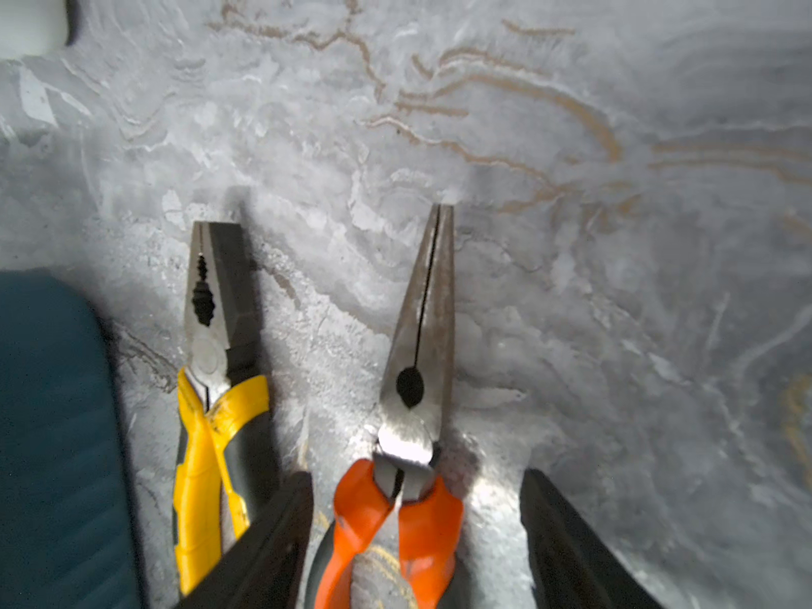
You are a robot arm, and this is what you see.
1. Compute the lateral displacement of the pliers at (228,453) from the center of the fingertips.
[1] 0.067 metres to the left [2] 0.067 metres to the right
1
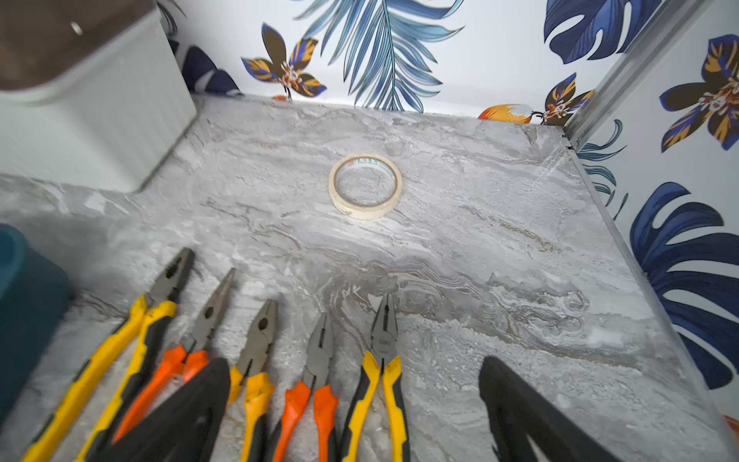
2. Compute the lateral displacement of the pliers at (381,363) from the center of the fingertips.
0.020 metres to the right.
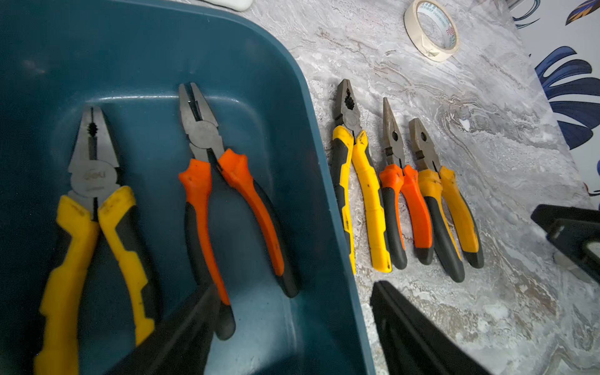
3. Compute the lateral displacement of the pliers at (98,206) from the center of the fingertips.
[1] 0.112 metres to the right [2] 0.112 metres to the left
2
